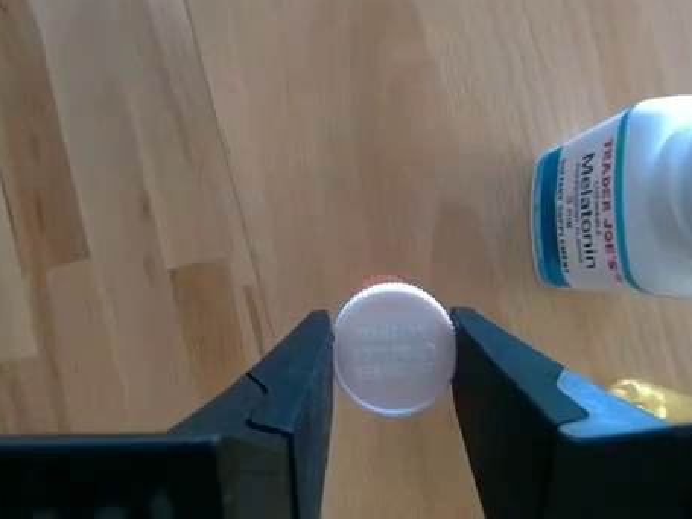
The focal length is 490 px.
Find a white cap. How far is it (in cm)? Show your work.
Position in the image: (393, 349)
Opposite edges: (394, 282), (394, 416)
Apparent span = 416 - 282 = 134 px
Actual span ≈ 2.7 cm
Depth = focal length × actual span / apparent span = 490 × 2.7 / 134 = 9.9 cm
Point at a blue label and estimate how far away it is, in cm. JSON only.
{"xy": [549, 218], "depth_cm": 15.7}
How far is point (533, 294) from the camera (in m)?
0.175
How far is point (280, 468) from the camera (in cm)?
5.2
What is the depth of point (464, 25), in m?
0.175
